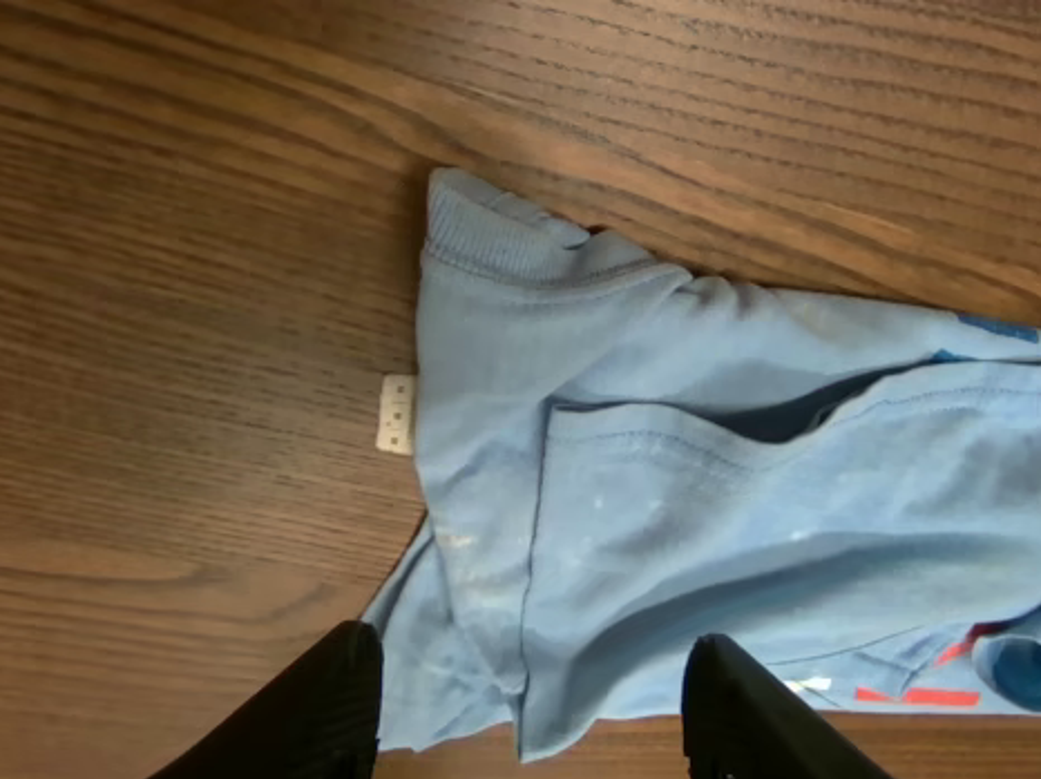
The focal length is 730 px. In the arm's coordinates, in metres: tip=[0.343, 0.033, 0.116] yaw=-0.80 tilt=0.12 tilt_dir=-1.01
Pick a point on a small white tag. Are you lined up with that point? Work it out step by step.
Small white tag: pixel (398, 387)
Going straight down, the gripper lands at: (484, 325)
Offset right in the picture ≈ -0.024 m
Offset up in the picture ≈ -0.019 m
Picture right, in the arm's axes = (cos(yaw), sin(yaw)) = (cos(-0.80), sin(-0.80)) = (0.697, -0.717)
Picture up, in the arm's axes = (-sin(yaw), cos(yaw)) = (0.717, 0.697)
Move = offset right × picture right + offset up × picture up = -0.024 × (0.697, -0.717) + (-0.019) × (0.717, 0.697) = (-0.030, 0.004) m
Goal = tip + move = (0.343, 0.033) + (-0.030, 0.004) = (0.313, 0.037) m
Length of the move = √((-0.030)² + 0.004²) = 0.030 m
Lined up (within 0.02 m)? 0.030 ≥ 0.02, so no
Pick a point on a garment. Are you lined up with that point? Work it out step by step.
Garment: pixel (852, 481)
Going straight down, the gripper lands at: (484, 325)
Offset right in the picture ≈ 0.115 m
Offset up in the picture ≈ -0.053 m
Picture right, in the arm's axes = (cos(yaw), sin(yaw)) = (cos(-0.80), sin(-0.80)) = (0.697, -0.717)
Picture up, in the arm's axes = (-sin(yaw), cos(yaw)) = (0.717, 0.697)
Move = offset right × picture right + offset up × picture up = 0.115 × (0.697, -0.717) + (-0.053) × (0.717, 0.697) = (0.042, -0.119) m
Goal = tip + move = (0.343, 0.033) + (0.042, -0.119) = (0.385, -0.086) m
Length of the move = √(0.042² + (-0.119)²) = 0.126 m
Lined up (within 0.02 m)? 0.126 ≥ 0.02, so no
